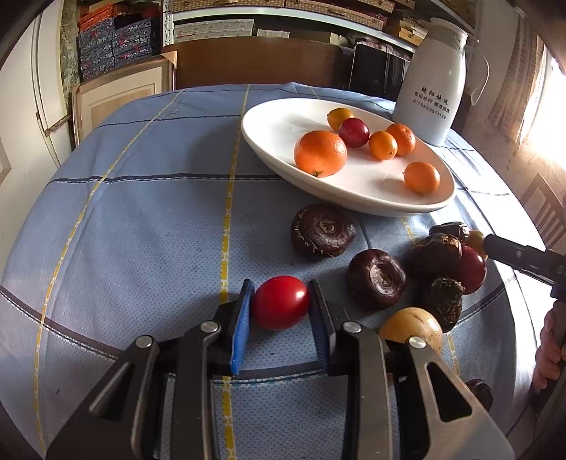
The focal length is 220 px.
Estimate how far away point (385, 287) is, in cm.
11.7
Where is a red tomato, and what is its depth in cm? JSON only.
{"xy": [279, 303], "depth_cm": 10.2}
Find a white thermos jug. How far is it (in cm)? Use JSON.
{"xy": [432, 96], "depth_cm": 28.3}
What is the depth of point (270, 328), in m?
0.105
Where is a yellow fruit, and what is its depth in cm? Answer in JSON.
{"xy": [410, 326], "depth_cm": 9.1}
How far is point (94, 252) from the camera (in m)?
0.128
